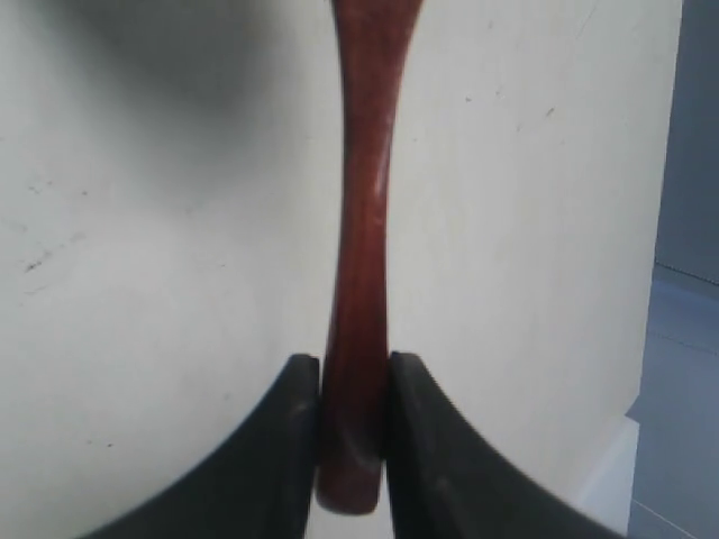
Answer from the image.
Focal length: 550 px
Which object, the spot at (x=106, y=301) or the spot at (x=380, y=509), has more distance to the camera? spot at (x=380, y=509)
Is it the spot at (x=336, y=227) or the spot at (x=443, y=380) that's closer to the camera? spot at (x=336, y=227)
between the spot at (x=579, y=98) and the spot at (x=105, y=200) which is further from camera spot at (x=579, y=98)
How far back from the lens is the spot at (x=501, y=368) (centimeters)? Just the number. 37.8
